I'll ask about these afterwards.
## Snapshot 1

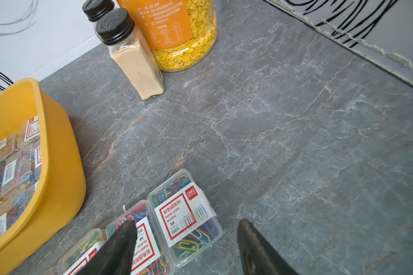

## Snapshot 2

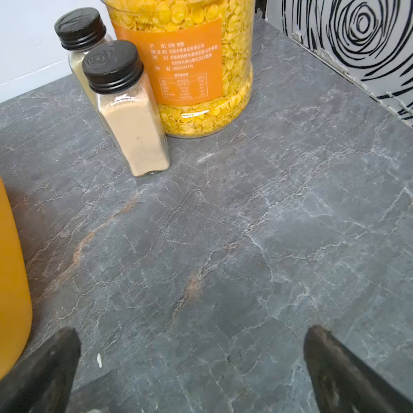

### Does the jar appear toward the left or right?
left

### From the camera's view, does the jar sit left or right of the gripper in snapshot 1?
left

